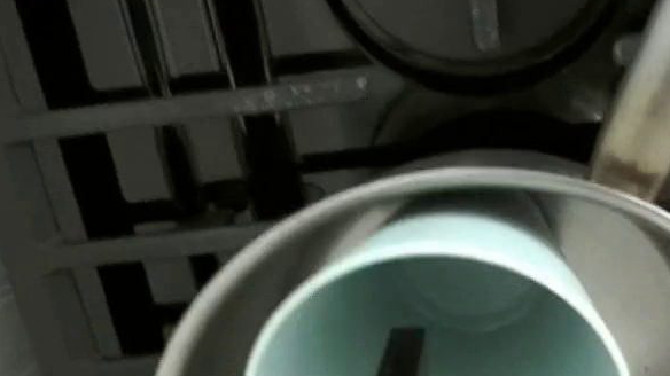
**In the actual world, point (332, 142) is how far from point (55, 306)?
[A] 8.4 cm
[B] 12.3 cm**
B

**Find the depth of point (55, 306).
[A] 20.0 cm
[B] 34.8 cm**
B

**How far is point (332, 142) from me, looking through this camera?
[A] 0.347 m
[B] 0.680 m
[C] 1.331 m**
A

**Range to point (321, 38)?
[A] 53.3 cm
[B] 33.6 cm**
B

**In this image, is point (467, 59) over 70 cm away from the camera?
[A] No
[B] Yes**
A

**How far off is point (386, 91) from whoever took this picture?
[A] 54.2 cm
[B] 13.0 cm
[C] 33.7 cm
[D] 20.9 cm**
C

